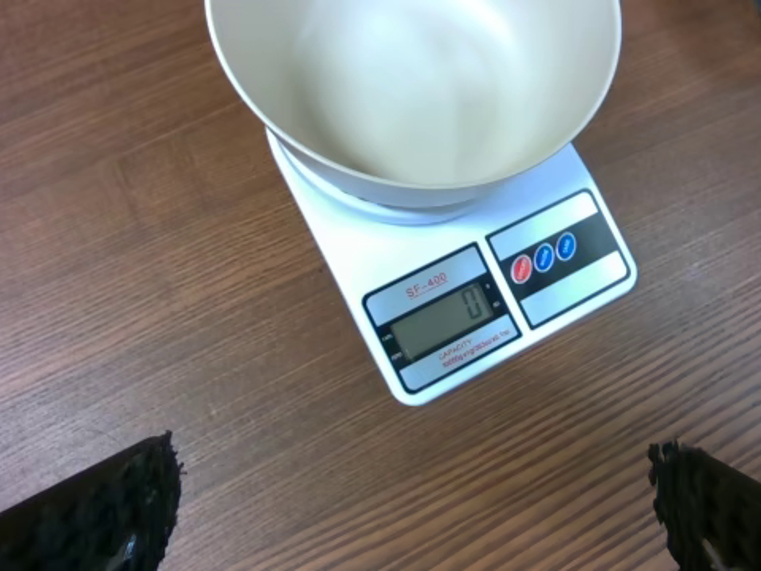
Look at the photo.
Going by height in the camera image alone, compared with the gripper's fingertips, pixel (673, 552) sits lower.
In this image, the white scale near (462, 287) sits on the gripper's right.
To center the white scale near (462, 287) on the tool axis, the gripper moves 1.8 cm to the right and 4.6 cm down.
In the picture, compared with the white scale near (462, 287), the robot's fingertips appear lower.
